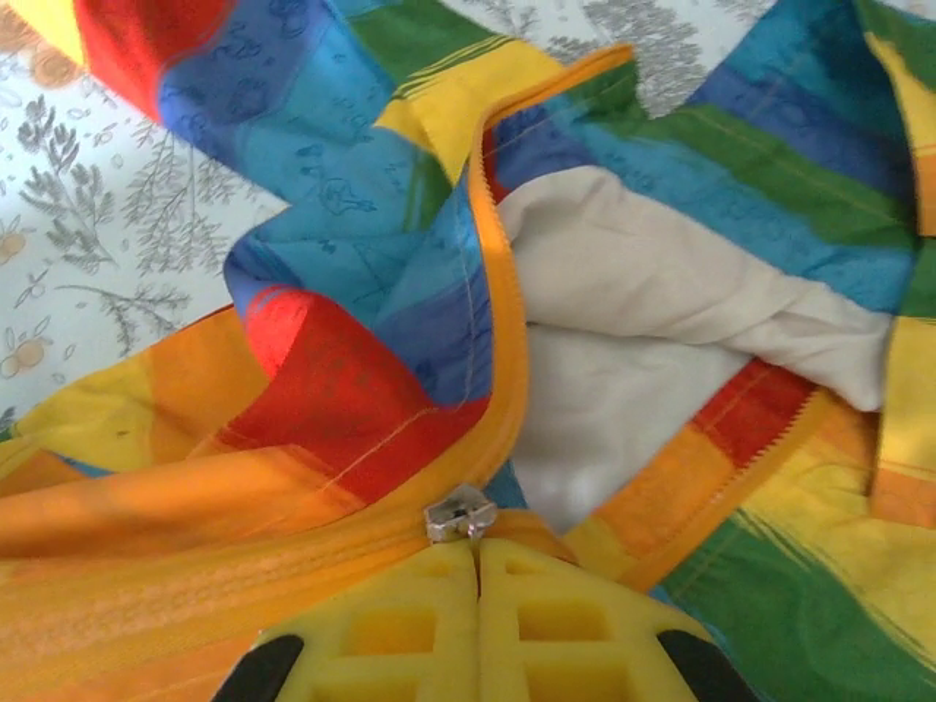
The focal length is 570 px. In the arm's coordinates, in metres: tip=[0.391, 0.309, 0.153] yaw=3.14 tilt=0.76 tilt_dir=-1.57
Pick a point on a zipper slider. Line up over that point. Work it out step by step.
Zipper slider: at (461, 512)
Where the gripper would land: (478, 554)
Gap right in the picture ≈ -0.003 m
Gap up in the picture ≈ 0.009 m
Picture right, in the arm's axes = (cos(yaw), sin(yaw)) = (cos(3.14), sin(3.14)) = (-1.000, 0.002)
Picture up, in the arm's axes = (-sin(yaw), cos(yaw)) = (-0.002, -1.000)
Move = gap right * picture right + gap up * picture up = -0.003 * (-1.000, 0.002) + 0.009 * (-0.002, -1.000) = (0.003, -0.009) m
Goal = tip + move = (0.391, 0.309) + (0.003, -0.009) = (0.394, 0.300) m
Distance to move = sqrt(0.003^2 + (-0.009)^2) = 0.009 m
Already lined up (within 0.02 m)? 0.009 < 0.02, so yes
